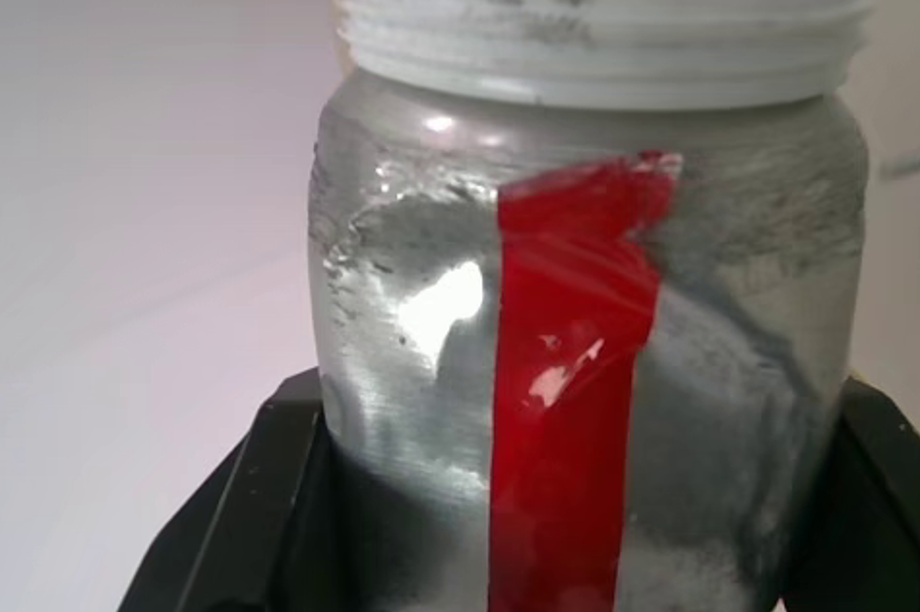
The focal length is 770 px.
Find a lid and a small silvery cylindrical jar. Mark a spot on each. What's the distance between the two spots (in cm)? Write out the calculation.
Lid: pixel (640, 39), depth: about 5.4 cm
Small silvery cylindrical jar: pixel (587, 190), depth: about 5.6 cm
Offset across the image: about 1.1 cm
Depth offset = 5.6 - 5.4 = 0.2 cm
Straight-line distance = sqrt(offset across the image^2 + depth offset^2) = sqrt(1.1^2 + 0.2^2) = 1.1 cm
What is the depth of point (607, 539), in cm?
6.5
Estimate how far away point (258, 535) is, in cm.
6.3
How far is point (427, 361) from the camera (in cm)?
6.2
